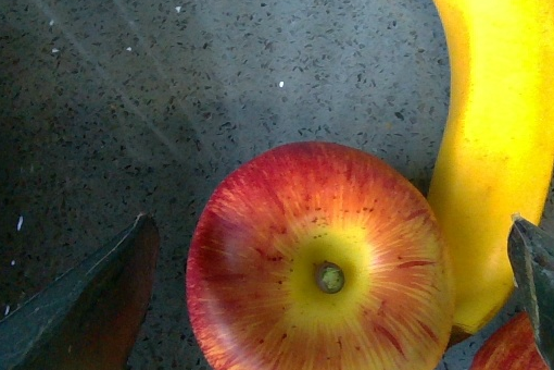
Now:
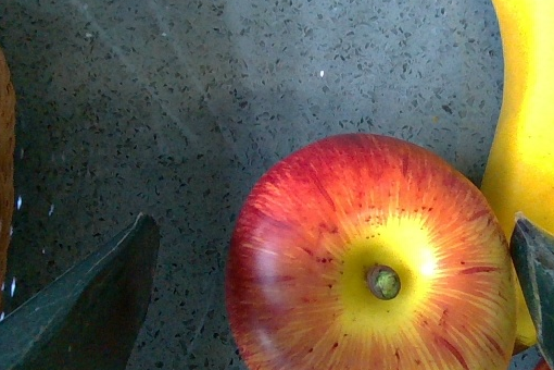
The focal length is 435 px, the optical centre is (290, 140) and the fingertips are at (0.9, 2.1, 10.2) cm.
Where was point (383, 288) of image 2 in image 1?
[329, 283]
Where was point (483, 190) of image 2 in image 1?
[428, 191]
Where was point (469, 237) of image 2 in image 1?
[406, 235]
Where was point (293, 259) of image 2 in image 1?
[246, 259]
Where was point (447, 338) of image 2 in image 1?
[384, 326]
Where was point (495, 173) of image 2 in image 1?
[441, 175]
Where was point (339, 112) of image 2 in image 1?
[298, 121]
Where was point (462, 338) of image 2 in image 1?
[398, 326]
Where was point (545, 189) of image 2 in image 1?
[482, 189]
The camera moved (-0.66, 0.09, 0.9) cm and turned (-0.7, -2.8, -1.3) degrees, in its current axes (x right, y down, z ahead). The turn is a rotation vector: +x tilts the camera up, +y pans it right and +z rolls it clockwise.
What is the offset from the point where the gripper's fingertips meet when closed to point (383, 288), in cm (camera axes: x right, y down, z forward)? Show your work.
In image 1: (329, 283)
Lens distortion: small
Without the rotation = (329, 283) rotated by (0.7, 2.8, 1.3) degrees = (347, 279)
Shift in x = 347 - 383 = -36 px
Pixels from centre = 347 - 290 = 57 px
Depth = (focal length * move right - pixels from centre * move ahead) / shift = (435 * (-0.66) - 57 * 0.9) / (-36) = (-287.1 - 51.3) / (-36) = -338.4 / (-36) = 9.4 cm
Right of the camera = (x - centre x) * depth / focal length = (383 - 290) * 9.4 / 435 = 2.0 cm
Down from the camera = (y - centre y) * depth / focal length = (288 - 140) * 9.4 / 435 = 3.2 cm
From the fingertips = (right, down, depth) - fingertips = (2.0, 3.2, 9.4) - (0.9, 2.1, 10.2) = (1.1, 1.1, -0.8) cm
Between the fingers? yes
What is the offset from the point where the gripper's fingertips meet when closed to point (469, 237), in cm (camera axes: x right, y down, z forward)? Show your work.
In image 1: (406, 235)
Lens distortion: small
Without the rotation = (406, 235) rotated by (0.7, 2.8, 1.3) degrees = (427, 234)
Shift in x = 427 - 469 = -42 px
Pixels from centre = 427 - 290 = 137 px
Depth = (focal length * move right - pixels from centre * move ahead) / shift = (435 * (-0.66) - 137 * 0.9) / (-42) = (-287.1 - 123.3) / (-42) = -410.4 / (-42) = 9.8 cm
Right of the camera = (x - centre x) * depth / focal length = (469 - 290) * 9.8 / 435 = 4.0 cm
Down from the camera = (y - centre y) * depth / focal length = (237 - 140) * 9.8 / 435 = 2.2 cm
From the fingertips = (right, down, depth) - fingertips = (4.0, 2.2, 9.8) - (0.9, 2.1, 10.2) = (3.1, 0.1, -0.4) cm
Between the fingers? maybe
